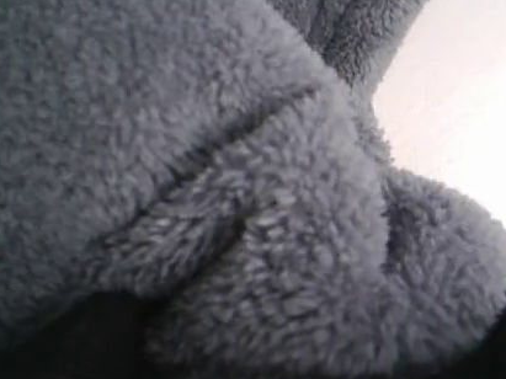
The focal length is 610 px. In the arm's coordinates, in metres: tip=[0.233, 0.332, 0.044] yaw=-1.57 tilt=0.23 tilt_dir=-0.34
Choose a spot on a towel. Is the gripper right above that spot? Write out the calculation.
Towel: at (288, 252)
Spot straight below the gripper: (318, 360)
Gap right in the picture ≈ -0.008 m
Gap up in the picture ≈ 0.027 m
Picture right, in the arm's axes = (cos(yaw), sin(yaw)) = (cos(-1.57), sin(-1.57)) = (0.001, -1.000)
Picture up, in the arm's axes = (-sin(yaw), cos(yaw)) = (1.000, 0.001)
Move = gap right × picture right + gap up × picture up = -0.008 × (0.001, -1.000) + 0.027 × (1.000, 0.001) = (0.027, 0.008) m
Goal = tip + move = (0.233, 0.332) + (0.027, 0.008) = (0.260, 0.340) m
Distance to move = √(0.027² + 0.008²) = 0.028 m
Lined up (within 0.02 m)? 0.028 ≥ 0.02, so no
